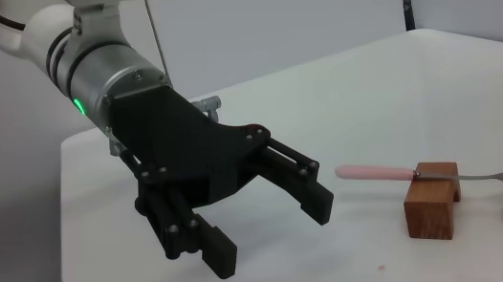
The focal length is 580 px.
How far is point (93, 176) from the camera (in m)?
0.660
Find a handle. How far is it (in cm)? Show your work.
Pixel: (351, 172)
Opposite edges: (336, 172), (413, 173)
Size in the image = √((413 − 336)² + (173 − 172)²) = 77 px
Physical size ≈ 6.3 cm
Depth = focal length × physical size ÷ size in the image = 580 × 6.3 ÷ 77 = 47.5 cm
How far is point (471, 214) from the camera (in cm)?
42.4
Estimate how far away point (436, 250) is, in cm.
39.2
